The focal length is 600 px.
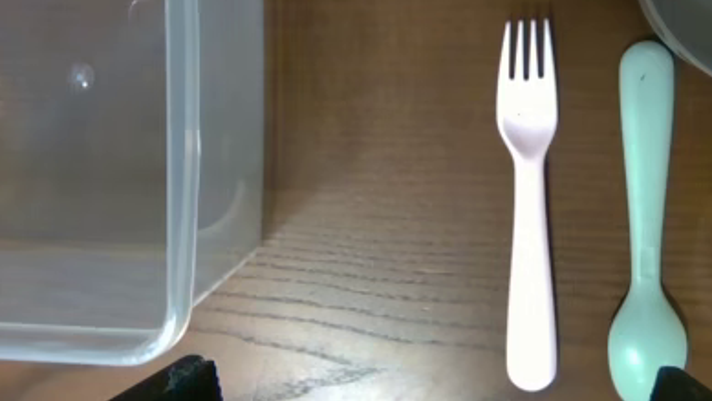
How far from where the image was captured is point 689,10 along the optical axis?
228mm

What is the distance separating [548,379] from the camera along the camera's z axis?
25.7 centimetres

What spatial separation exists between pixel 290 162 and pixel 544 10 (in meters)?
0.130

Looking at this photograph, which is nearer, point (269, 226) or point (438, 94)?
point (438, 94)

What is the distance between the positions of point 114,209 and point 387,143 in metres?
0.133

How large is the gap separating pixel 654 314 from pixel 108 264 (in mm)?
253

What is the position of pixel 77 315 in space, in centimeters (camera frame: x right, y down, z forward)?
(-13.4, 5.6, 30.6)

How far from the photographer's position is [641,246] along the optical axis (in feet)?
0.799

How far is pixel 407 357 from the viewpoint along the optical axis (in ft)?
0.904

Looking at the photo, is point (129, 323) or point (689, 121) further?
point (129, 323)

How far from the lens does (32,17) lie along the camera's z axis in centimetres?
28.9

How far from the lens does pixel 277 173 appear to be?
0.906 feet

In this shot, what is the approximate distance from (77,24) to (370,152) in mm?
146

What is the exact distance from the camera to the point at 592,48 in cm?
24.0

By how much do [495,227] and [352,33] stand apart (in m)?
0.106

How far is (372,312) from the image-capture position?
0.276m

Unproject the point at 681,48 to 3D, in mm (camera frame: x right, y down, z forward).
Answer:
(120, -56, 205)

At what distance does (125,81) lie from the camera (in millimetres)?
284

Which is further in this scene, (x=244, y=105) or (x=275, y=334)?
(x=275, y=334)

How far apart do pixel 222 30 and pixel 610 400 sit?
0.764ft

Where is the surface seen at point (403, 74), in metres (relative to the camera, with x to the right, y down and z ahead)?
(0.021, -0.055, 0.258)
